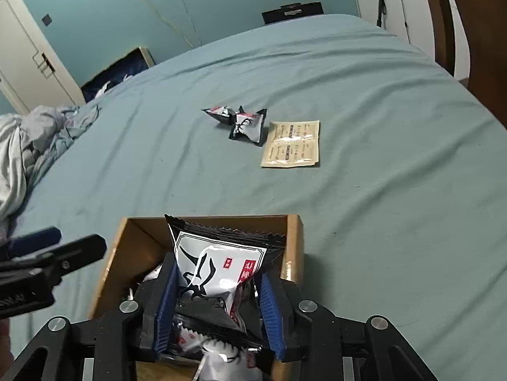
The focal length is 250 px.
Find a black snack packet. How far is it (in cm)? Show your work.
Location: (248, 124)
Edges: (232, 123), (262, 127)
Apparent size = √((262 - 232)² + (127 - 123)²) = 30 px
Actual size ≈ 4.6 cm
Distance from the camera = focal length · actual size / apparent size = 250 · 4.6 / 30 = 38.3 cm
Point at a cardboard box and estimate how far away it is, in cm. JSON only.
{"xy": [140, 244], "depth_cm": 25.9}
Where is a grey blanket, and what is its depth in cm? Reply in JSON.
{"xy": [15, 149], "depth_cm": 62.1}
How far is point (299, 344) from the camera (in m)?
0.061
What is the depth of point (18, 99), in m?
1.834
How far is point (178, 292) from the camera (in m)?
0.105
